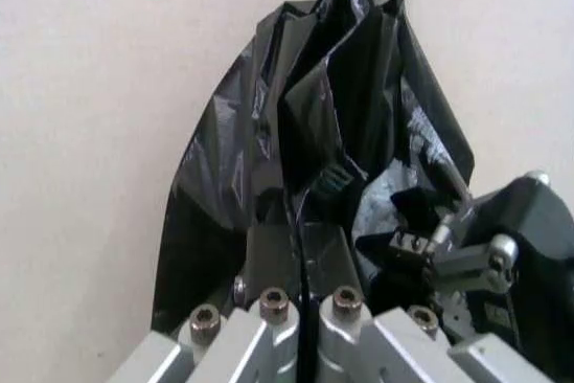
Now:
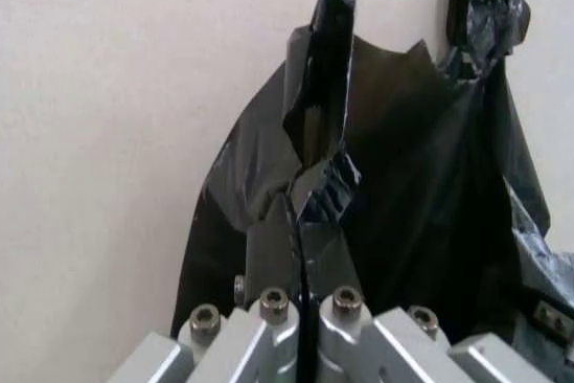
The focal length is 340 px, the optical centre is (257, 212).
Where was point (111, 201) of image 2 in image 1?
[8, 216]
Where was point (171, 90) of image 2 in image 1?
[52, 89]
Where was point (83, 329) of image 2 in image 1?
[4, 352]
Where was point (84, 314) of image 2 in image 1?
[2, 337]
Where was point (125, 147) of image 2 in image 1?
[12, 157]
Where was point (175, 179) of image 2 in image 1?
[74, 182]
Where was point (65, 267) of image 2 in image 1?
out of view
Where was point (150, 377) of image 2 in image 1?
on the gripper
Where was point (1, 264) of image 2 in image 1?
out of view
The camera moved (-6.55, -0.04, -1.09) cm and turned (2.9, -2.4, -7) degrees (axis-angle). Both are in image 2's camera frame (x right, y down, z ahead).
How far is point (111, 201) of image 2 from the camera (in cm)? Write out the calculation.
Match in image 1: (8, 216)
Lens distortion: small
Corrected for the turn = (8, 216) rotated by (-2.9, 2.4, 7) degrees = (30, 204)
Parallax in x = 30 - 111 = -81 px
Pixels from centre = 30 - 257 = -227 px
Depth = (focal length * move right - pixels from centre * move ahead) / parallax = (340 * (-6.55) - (-227) * (-1.09)) / (-81) = (-2227 - 247.43) / (-81) = -2474.43 / (-81) = 30.5 cm
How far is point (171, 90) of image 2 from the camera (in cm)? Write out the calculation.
Match in image 1: (52, 89)
Lens distortion: small, but non-square pixels can throw off triangulation
Depth by eye ≈ 27.3 cm
